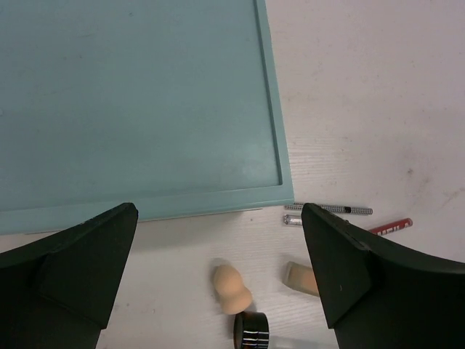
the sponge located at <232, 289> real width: 37 millimeters
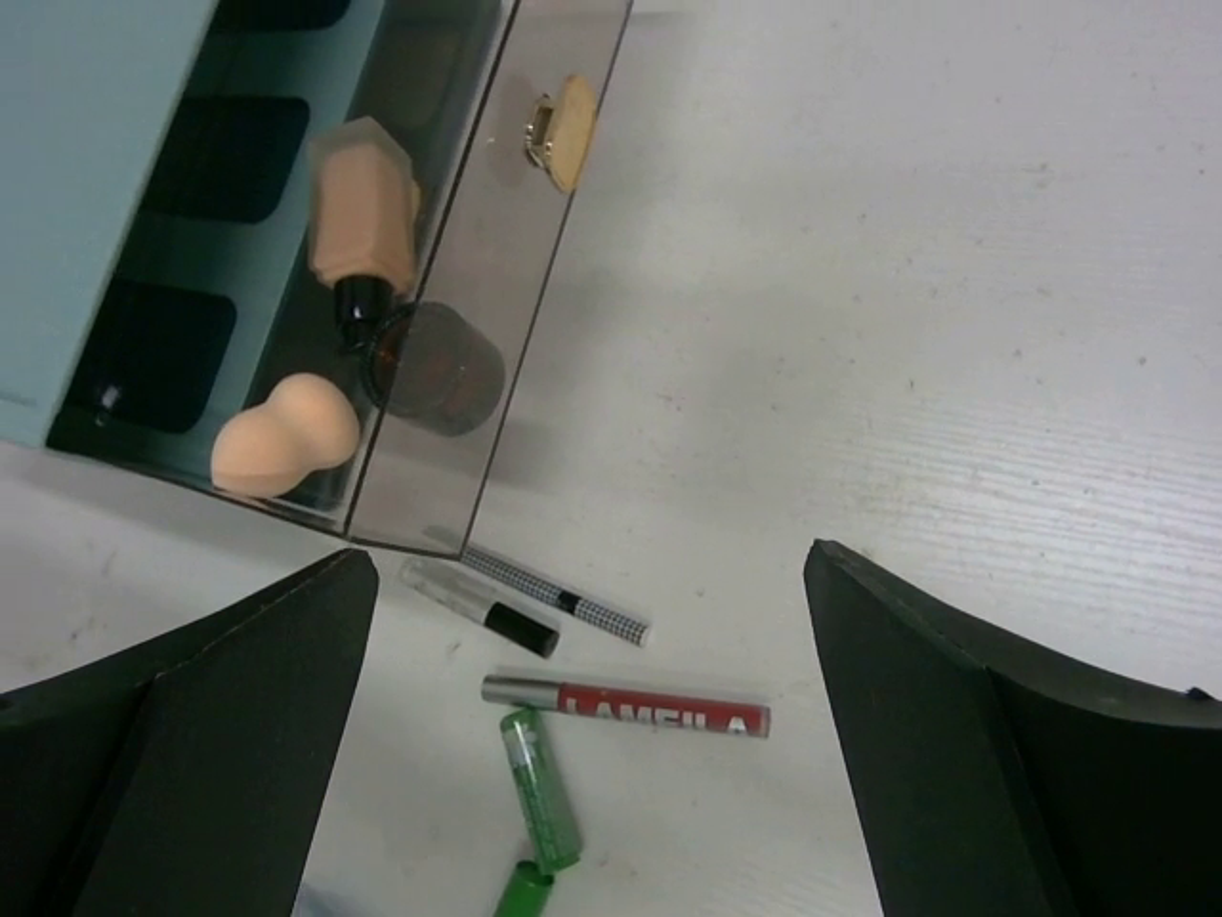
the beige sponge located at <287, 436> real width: 33 millimeters
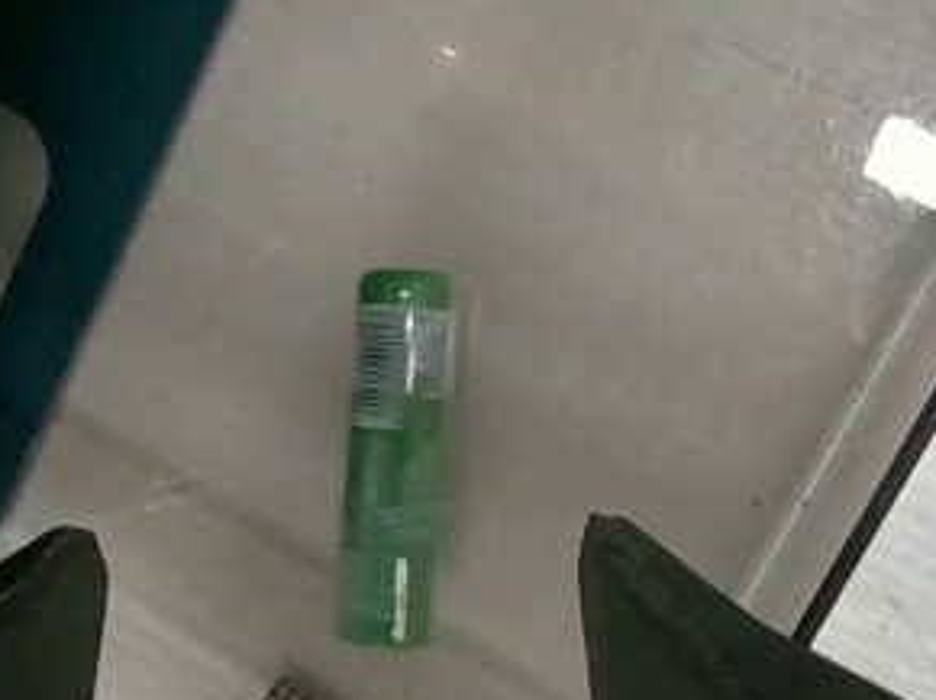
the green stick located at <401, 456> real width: 21 millimeters
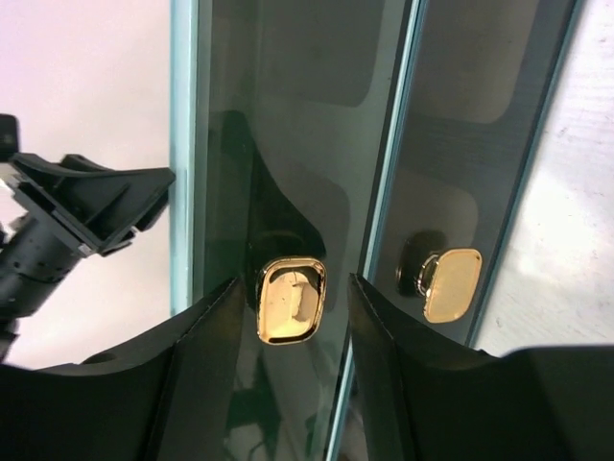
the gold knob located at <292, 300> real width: 26 millimeters
